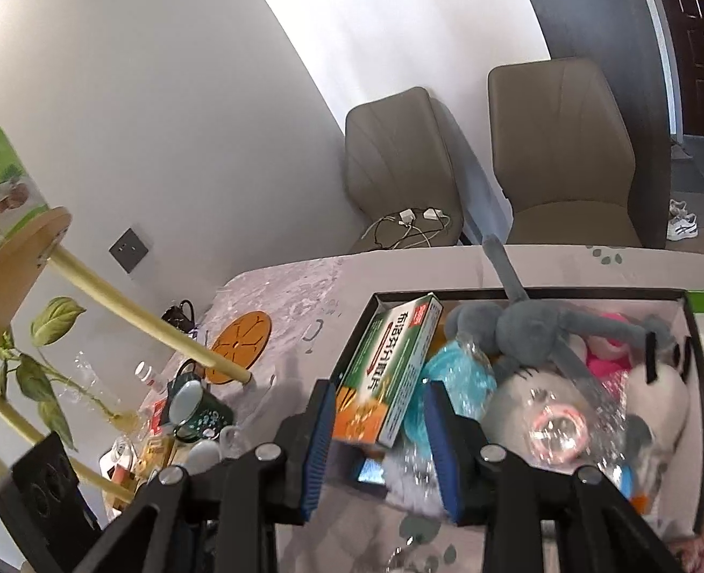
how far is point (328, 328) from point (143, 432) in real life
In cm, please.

50.8 cm

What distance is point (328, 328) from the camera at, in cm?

53.9 cm

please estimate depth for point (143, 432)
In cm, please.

58.3 cm

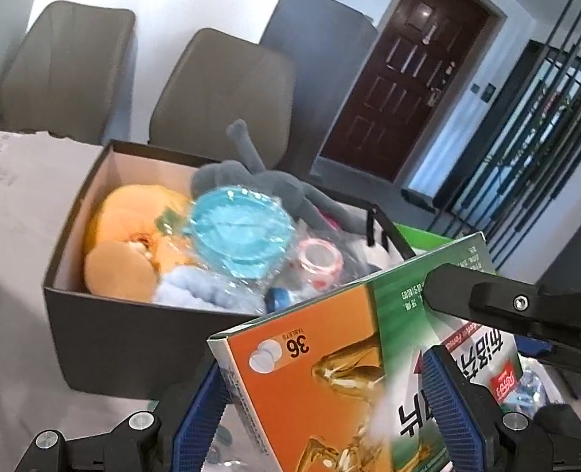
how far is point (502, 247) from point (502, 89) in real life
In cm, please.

161.5 cm

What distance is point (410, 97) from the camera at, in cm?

293.7 cm

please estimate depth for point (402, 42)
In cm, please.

259.3 cm

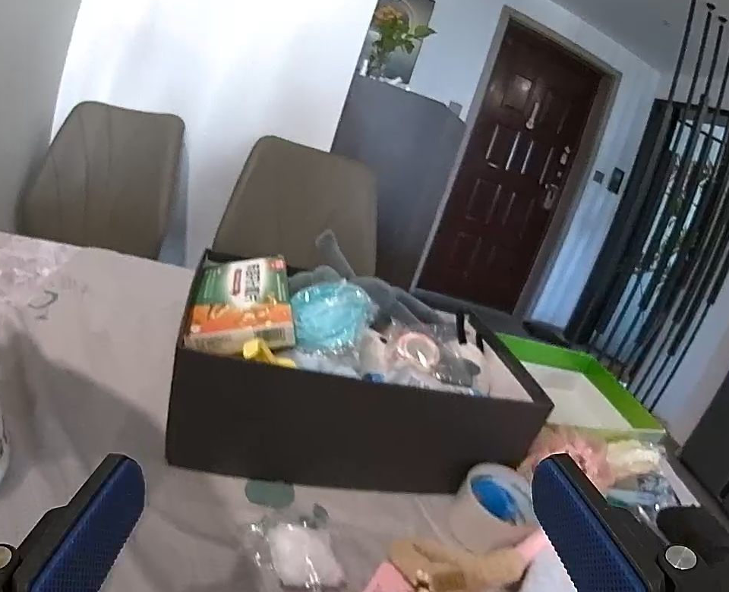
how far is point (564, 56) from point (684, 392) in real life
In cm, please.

237.8 cm

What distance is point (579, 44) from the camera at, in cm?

267.6 cm

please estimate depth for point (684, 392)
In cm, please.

229.8 cm

